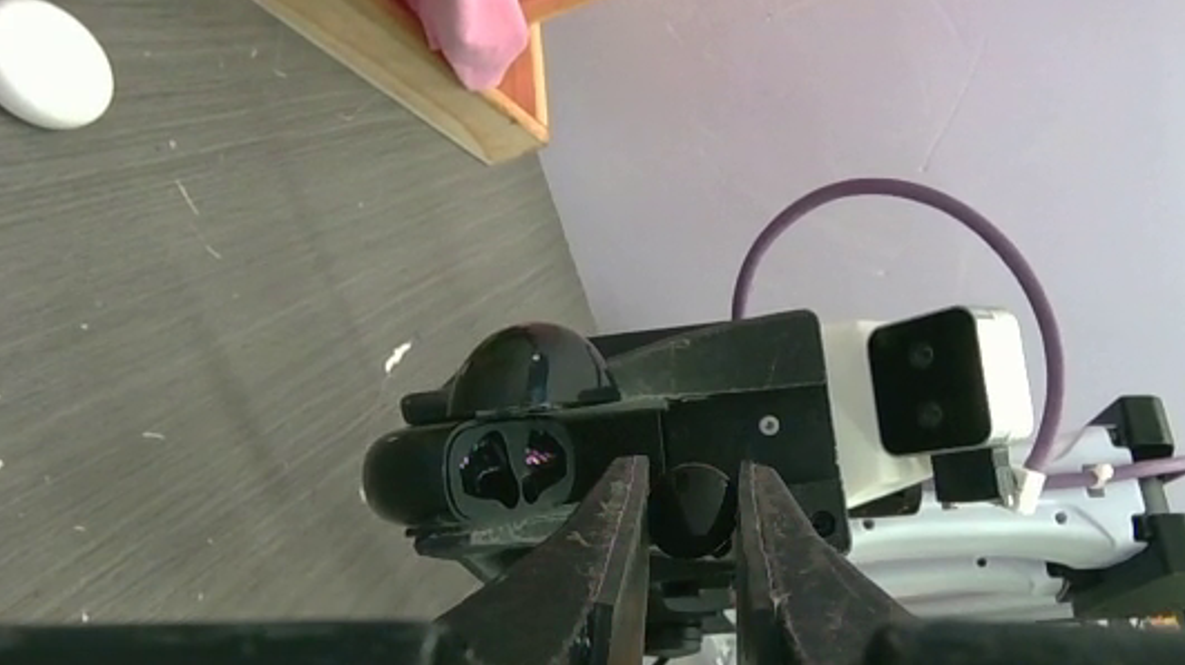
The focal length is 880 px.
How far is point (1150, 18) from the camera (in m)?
0.656
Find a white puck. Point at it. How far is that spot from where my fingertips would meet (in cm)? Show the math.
Where the fingertips would meet: pixel (683, 478), depth ≈ 14.9 cm
White puck: pixel (43, 63), depth ≈ 33.0 cm
Ahead = object depth − fingertip depth = 33.0 − 14.9 = 18.1 cm
Right of the fingertips ≈ -24.7 cm
Down from the fingertips ≈ -13.7 cm
Straight-line distance = √(ahead² + right² + down²) = √(18.1² + (-24.7)² + (-13.7)²) = 33.5 cm
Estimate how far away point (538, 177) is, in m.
0.742
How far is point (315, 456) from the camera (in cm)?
44.3
